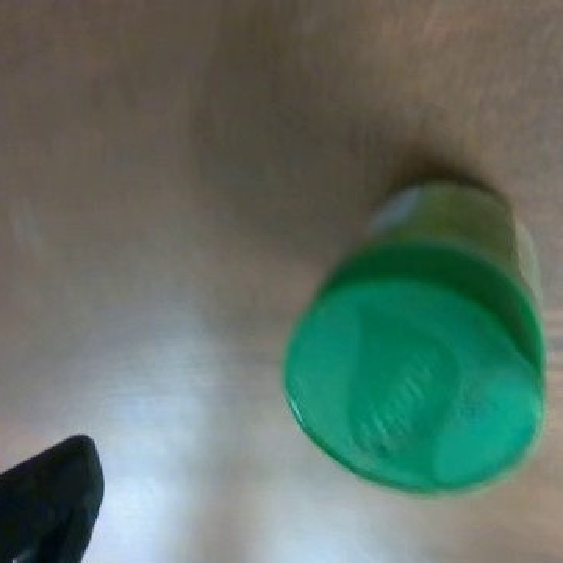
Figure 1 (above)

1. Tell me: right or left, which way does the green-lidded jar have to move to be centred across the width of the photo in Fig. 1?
left
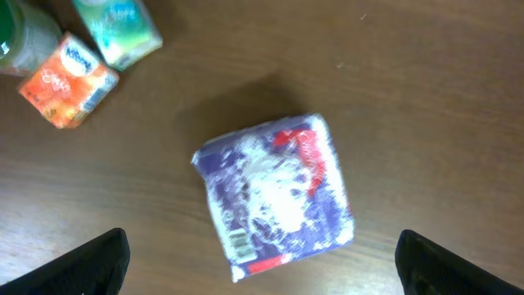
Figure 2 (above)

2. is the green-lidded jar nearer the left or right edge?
left
